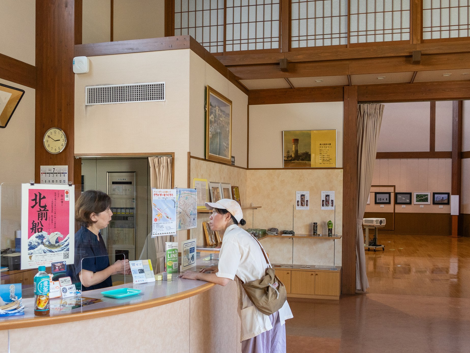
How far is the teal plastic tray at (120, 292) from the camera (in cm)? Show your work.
Edge pixels: (104, 296), (139, 289)
Physical span: about 21.7 cm
Apparent span = sqrt((139 - 104)^2 + (296 - 289)^2) = 36 px
Focal length: about 470 px
Depth = focal length * physical span / apparent span = 470 * 21.7 / 36 = 283.3 cm
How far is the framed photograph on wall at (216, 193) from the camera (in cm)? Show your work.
Edge pixels: (213, 182), (215, 202)
Physical span: about 25.8 cm
Apparent span = sqrt((215 - 213)^2 + (202 - 182)^2) = 20 px
Depth = focal length * physical span / apparent span = 470 * 25.8 / 20 = 606.3 cm
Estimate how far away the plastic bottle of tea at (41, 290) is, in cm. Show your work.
Edge pixels: (41, 265), (41, 315)
Physical span: about 25.8 cm
Apparent span = 315 - 265 = 50 px
Depth = focal length * physical span / apparent span = 470 * 25.8 / 50 = 242.5 cm
